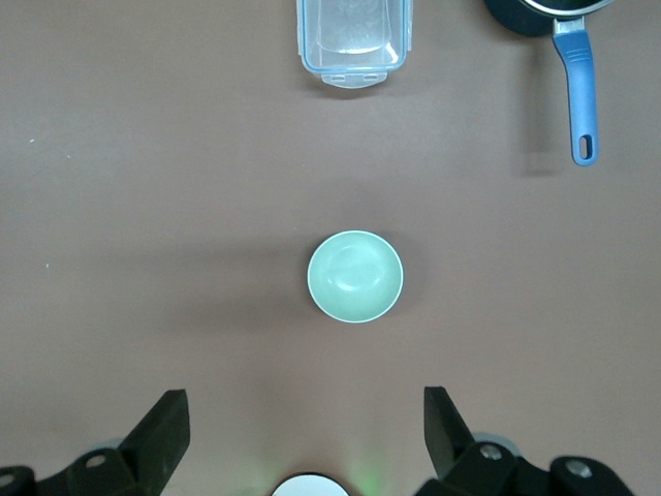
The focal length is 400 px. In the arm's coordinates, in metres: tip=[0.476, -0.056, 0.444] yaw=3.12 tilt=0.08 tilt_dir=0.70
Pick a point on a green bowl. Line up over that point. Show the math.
Green bowl: at (354, 269)
Spot straight below the gripper: (341, 240)
Error right in the picture ≈ 0.020 m
Error up in the picture ≈ -0.047 m
Picture right, in the arm's axes = (cos(yaw), sin(yaw)) = (cos(3.12), sin(3.12)) = (-1.000, 0.022)
Picture up, in the arm's axes = (-sin(yaw), cos(yaw)) = (-0.022, -1.000)
Move = error right · picture right + error up · picture up = 0.020 · (-1.000, 0.022) + (-0.047) · (-0.022, -1.000) = (-0.019, 0.047) m
New position = tip + move = (0.476, -0.056) + (-0.019, 0.047) = (0.457, -0.009) m
Distance to move = √((-0.019)² + 0.047²) = 0.051 m
Lined up before moving (within 0.02 m)? 0.051 ≥ 0.02, so no
